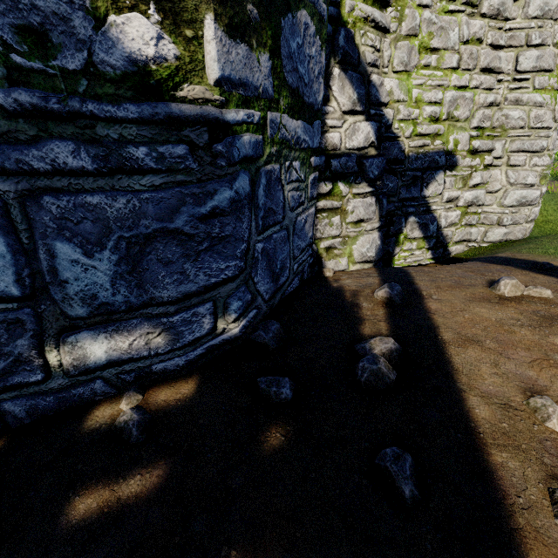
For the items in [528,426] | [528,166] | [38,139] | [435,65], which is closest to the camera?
[38,139]

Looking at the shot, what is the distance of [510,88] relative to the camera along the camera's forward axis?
16.3 feet

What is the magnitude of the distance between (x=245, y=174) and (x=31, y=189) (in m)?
1.25

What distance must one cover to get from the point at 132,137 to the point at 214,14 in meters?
0.81

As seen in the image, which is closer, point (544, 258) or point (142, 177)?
point (142, 177)

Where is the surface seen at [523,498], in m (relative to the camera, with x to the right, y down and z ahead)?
(1.19, 1.06, 1.35)

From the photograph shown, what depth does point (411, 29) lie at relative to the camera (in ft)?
14.0

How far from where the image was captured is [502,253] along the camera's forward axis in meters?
4.93

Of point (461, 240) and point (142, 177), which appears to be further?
point (461, 240)

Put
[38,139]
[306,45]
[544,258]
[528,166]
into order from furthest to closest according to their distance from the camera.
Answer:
[528,166], [544,258], [306,45], [38,139]

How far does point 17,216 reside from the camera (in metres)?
1.40

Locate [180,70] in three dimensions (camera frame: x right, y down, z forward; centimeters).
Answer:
(-52, -110, 147)

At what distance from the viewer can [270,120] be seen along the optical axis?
7.55 ft

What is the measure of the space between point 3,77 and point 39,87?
0.40 ft

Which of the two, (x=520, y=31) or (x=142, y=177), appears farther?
(x=520, y=31)

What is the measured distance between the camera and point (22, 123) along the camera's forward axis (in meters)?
1.26

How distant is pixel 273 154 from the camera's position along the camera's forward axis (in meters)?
2.46

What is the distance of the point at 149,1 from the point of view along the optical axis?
129 centimetres

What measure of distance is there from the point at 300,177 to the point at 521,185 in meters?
5.07

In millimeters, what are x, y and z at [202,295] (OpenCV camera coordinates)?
(-565, 119, 2066)

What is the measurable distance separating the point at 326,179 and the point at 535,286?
291 cm

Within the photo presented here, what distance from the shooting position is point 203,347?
2.25 m

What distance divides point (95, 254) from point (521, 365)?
10.0 feet
